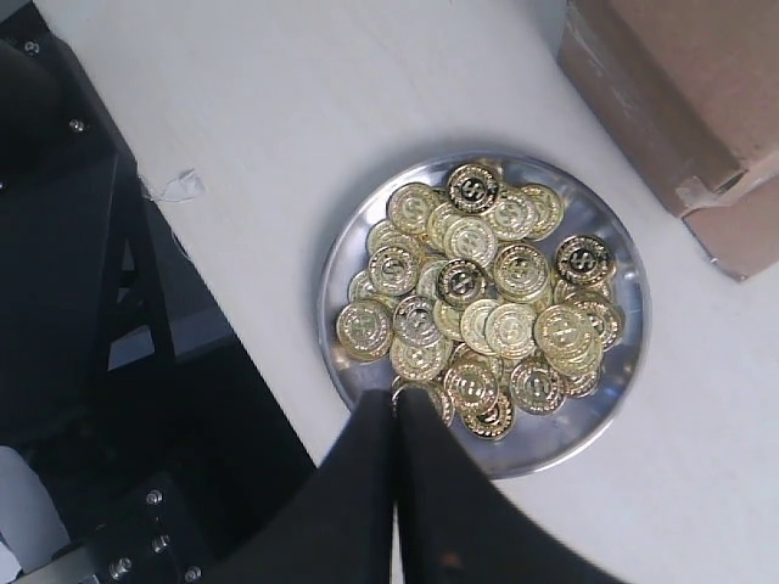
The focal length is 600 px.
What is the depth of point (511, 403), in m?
0.372
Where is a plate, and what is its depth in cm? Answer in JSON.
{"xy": [588, 427], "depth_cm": 35.7}
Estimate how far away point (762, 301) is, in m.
0.363
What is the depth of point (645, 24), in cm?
29.0
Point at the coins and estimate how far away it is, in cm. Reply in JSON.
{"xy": [486, 304], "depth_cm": 37.4}
